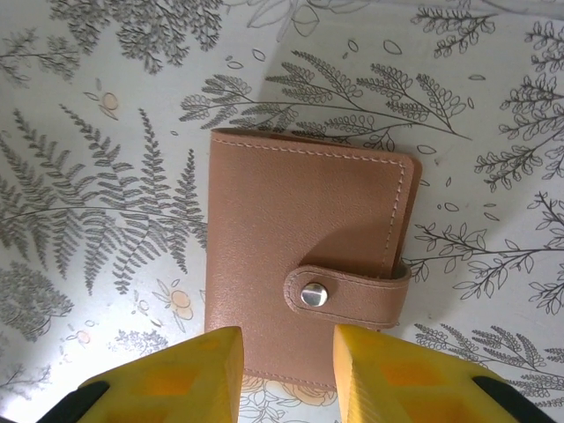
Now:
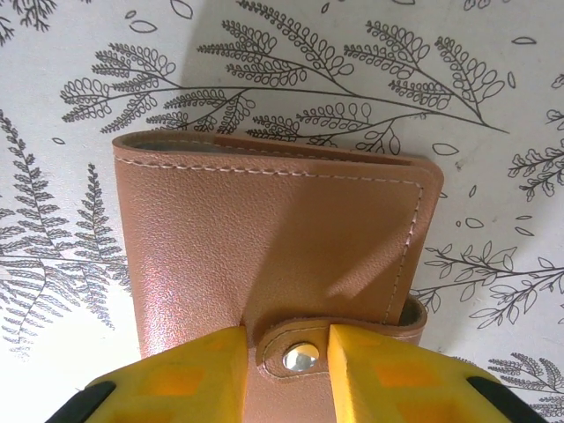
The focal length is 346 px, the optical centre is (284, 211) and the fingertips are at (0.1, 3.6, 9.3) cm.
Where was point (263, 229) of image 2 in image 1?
[297, 190]
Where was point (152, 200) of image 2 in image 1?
[229, 166]
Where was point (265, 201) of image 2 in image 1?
[299, 171]
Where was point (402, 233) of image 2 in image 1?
[390, 199]
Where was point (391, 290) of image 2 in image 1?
[384, 244]
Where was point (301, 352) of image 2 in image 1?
[315, 291]
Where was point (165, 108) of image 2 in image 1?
[242, 115]
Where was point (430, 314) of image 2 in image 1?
[421, 282]
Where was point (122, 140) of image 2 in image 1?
[214, 131]
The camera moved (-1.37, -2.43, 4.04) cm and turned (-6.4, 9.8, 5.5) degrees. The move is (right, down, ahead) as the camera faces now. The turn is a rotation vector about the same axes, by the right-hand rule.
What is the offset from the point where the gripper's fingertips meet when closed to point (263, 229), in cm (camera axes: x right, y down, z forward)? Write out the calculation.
Same point in image 1: (297, 190)
Lens distortion: small
With the camera's turn undone = (297, 190) rotated by (6.4, -9.8, -5.5) degrees = (233, 152)
Shift in y = 152 - 229 = -77 px
Pixels from centre = 152 - 211 = -59 px
Depth = (focal length * move down - pixels from centre * move ahead) / shift = (346 * (-2.43) - (-59) * 4.04) / (-77) = (-840.78 - (-238.36)) / (-77) = -602.42 / (-77) = 7.8 cm
Right of the camera = (x - centre x) * depth / focal length = (263 - 284) * 7.8 / 346 = -0.5 cm
Down from the camera = (y - centre y) * depth / focal length = (229 - 211) * 7.8 / 346 = 0.4 cm
From the fingertips = (right, down, depth) - fingertips = (-0.5, 0.4, 7.8) - (0.1, 3.6, 9.3) = (-0.6, -3.2, -1.5) cm
Between the fingers? no
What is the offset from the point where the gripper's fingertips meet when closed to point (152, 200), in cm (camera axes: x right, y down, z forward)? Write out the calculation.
Same point in image 1: (229, 166)
Lens distortion: small
With the camera's turn undone = (229, 166) rotated by (6.4, -9.8, -5.5) degrees = (158, 132)
Shift in y = 132 - 200 = -68 px
Pixels from centre = 132 - 211 = -79 px
Depth = (focal length * move down - pixels from centre * move ahead) / shift = (346 * (-2.43) - (-79) * 4.04) / (-68) = (-840.78 - (-319.16)) / (-68) = -521.62 / (-68) = 7.7 cm
Right of the camera = (x - centre x) * depth / focal length = (152 - 284) * 7.7 / 346 = -2.9 cm
Down from the camera = (y - centre y) * depth / focal length = (200 - 211) * 7.7 / 346 = -0.2 cm
From the fingertips = (right, down, depth) - fingertips = (-2.9, -0.2, 7.7) - (0.1, 3.6, 9.3) = (-3.0, -3.8, -1.6) cm
Between the fingers? no
